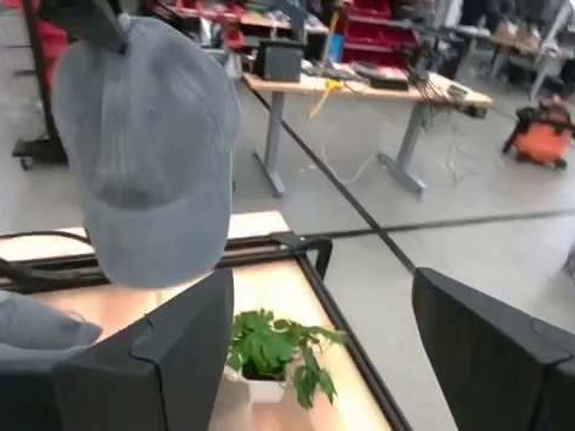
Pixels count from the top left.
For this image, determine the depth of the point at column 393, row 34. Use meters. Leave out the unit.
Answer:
5.123
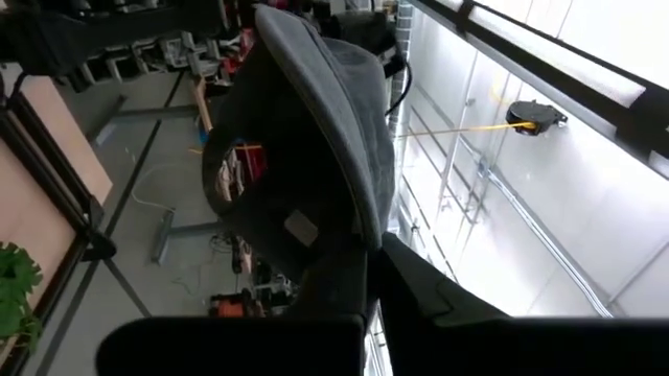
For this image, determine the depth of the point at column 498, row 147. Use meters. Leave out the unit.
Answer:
3.216
